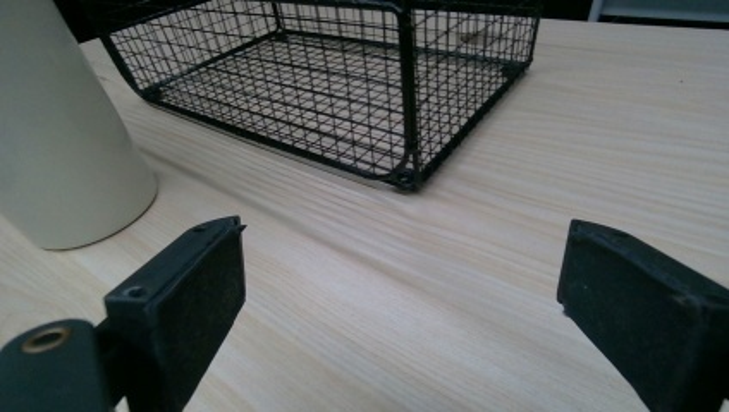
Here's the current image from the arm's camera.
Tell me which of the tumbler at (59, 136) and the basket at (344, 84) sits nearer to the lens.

the tumbler

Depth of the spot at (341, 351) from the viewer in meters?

0.154 metres

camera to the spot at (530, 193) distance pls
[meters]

0.215 metres

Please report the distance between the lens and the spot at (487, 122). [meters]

0.278 metres

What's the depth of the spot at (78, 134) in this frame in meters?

0.191 metres

